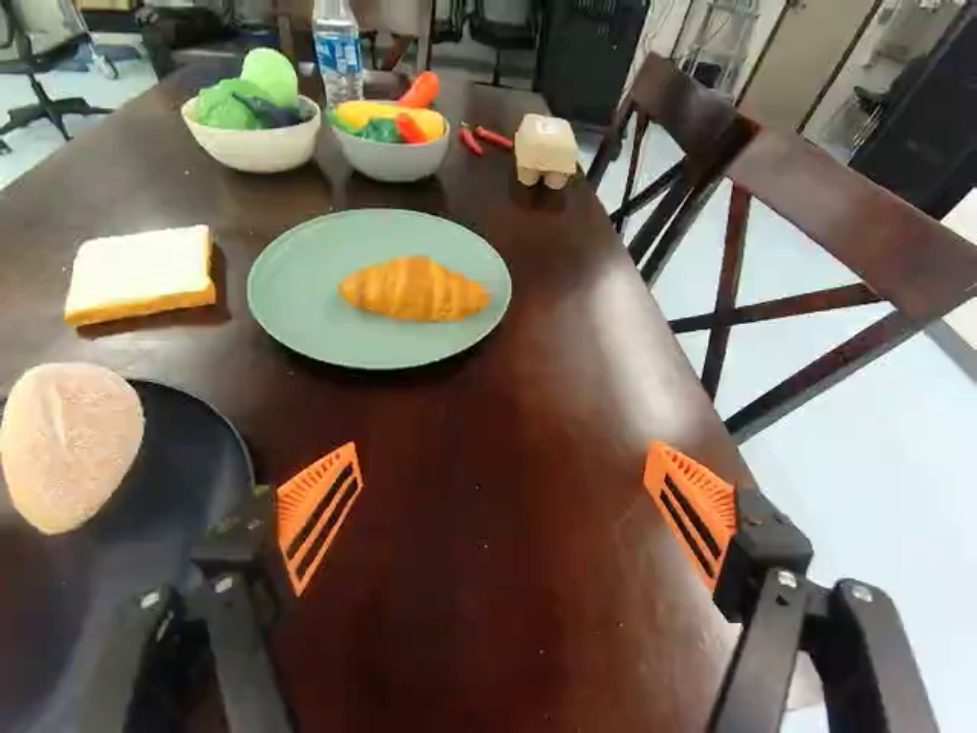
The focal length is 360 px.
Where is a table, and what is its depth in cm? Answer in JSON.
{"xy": [503, 613], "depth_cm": 22.1}
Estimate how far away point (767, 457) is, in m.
1.254
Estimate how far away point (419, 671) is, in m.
0.197
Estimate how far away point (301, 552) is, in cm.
12.9
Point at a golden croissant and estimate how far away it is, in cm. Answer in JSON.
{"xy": [412, 290], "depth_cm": 33.9}
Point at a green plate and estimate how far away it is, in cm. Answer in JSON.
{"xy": [290, 313], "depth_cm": 33.4}
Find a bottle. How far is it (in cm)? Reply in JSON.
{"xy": [339, 58], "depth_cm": 47.3}
